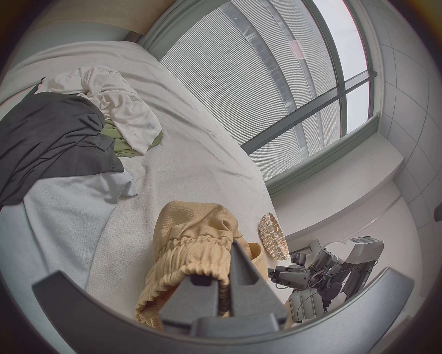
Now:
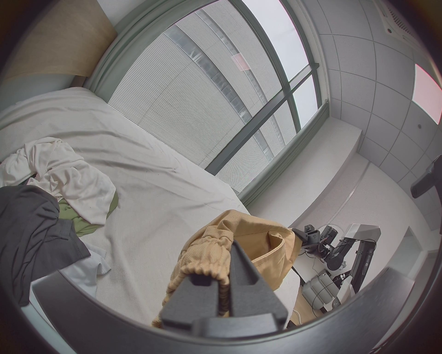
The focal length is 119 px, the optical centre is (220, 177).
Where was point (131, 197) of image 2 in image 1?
[173, 141]
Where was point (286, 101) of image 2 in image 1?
[337, 101]
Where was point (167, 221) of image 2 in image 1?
[201, 174]
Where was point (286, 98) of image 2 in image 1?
[337, 98]
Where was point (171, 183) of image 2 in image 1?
[210, 144]
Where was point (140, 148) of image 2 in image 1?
[187, 106]
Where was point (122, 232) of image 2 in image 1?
[158, 166]
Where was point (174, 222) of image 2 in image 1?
[207, 177]
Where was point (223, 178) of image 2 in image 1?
[254, 160]
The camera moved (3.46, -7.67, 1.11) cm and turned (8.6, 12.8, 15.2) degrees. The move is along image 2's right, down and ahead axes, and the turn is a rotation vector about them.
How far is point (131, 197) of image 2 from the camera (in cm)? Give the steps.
Same point in image 1: (173, 141)
Lens distortion: too large to triangulate
Depth ~ 33.2 cm
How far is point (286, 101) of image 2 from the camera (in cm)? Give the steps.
Same point in image 1: (337, 101)
Lens distortion: too large to triangulate
Depth ~ 141.0 cm
